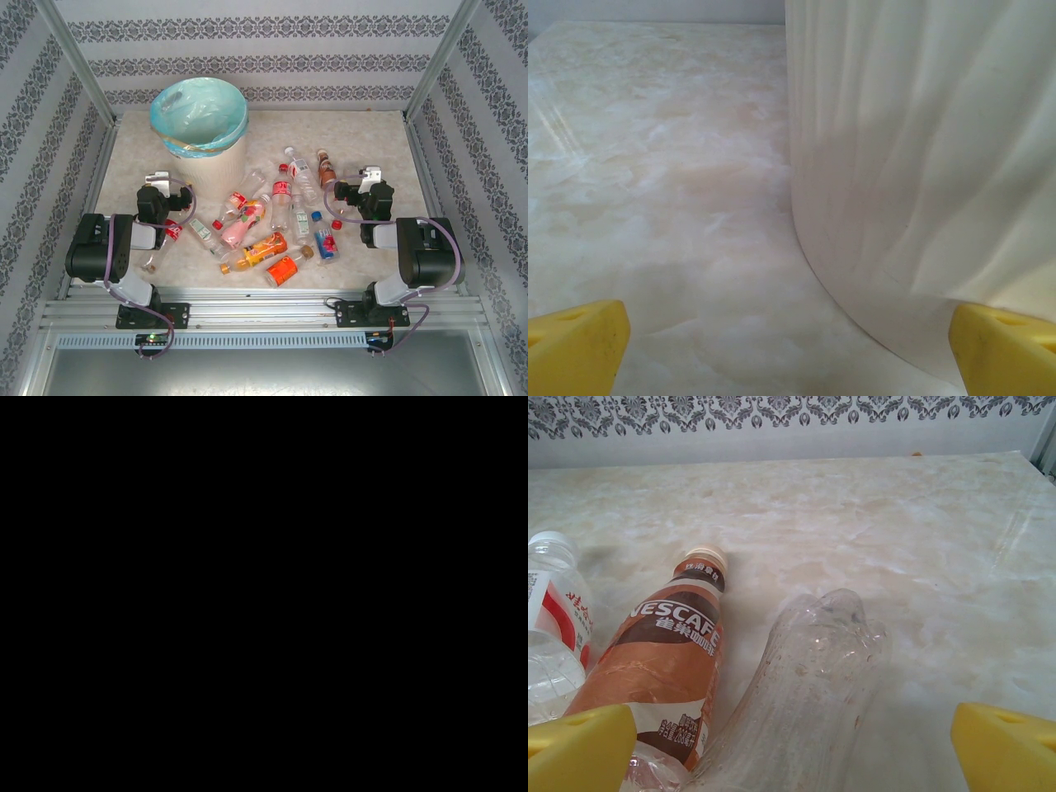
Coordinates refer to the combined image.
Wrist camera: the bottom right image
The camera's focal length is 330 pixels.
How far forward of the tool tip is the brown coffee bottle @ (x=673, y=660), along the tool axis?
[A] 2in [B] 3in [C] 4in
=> A
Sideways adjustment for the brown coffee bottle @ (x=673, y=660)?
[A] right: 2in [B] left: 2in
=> B
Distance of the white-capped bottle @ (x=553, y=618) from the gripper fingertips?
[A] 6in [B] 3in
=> A
